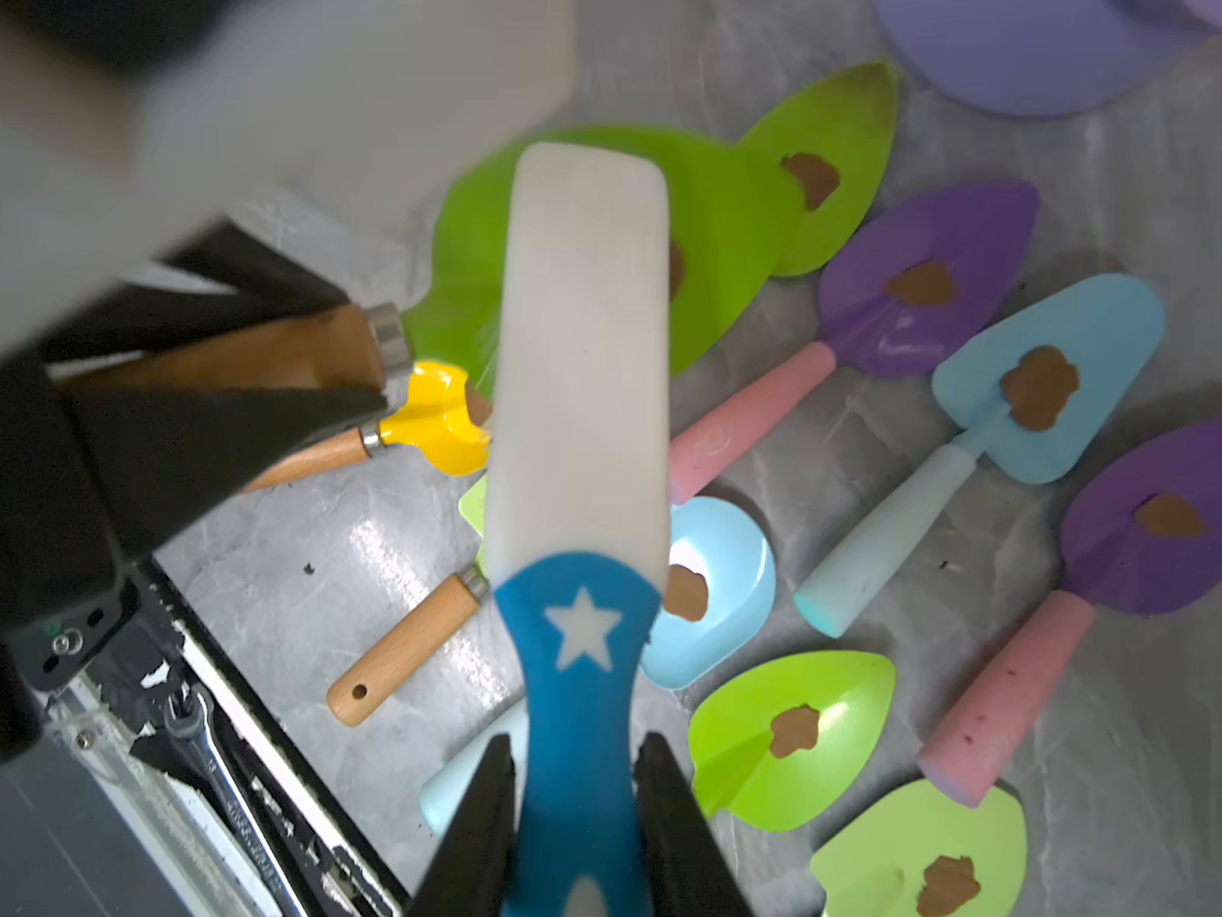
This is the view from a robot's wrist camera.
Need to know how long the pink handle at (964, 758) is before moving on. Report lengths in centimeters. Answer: Around 10.3 cm
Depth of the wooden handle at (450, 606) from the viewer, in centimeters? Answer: Around 25.6 cm
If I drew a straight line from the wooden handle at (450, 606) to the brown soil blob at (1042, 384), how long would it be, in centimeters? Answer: Around 29.9 cm
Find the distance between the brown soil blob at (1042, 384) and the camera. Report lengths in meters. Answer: Around 0.248 m
